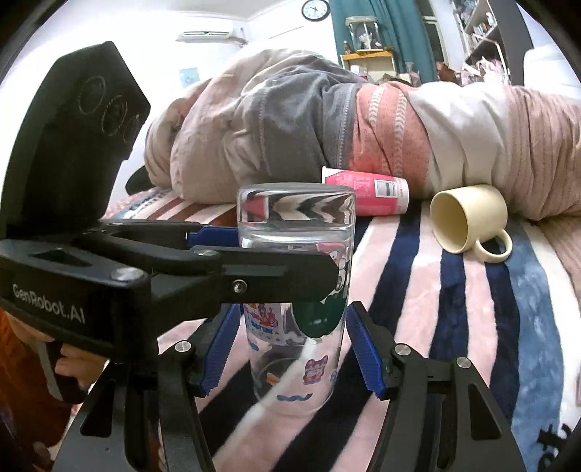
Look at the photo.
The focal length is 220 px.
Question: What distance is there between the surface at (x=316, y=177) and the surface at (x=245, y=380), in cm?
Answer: 32.5 cm

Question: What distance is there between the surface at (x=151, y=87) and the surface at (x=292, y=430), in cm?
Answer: 272.9 cm

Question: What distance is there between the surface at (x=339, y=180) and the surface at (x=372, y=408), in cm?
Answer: 26.7 cm

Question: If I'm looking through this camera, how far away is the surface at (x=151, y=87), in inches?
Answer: 61.2 in

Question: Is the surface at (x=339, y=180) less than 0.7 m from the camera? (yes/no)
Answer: yes

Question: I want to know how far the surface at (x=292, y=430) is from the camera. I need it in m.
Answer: 0.114 m

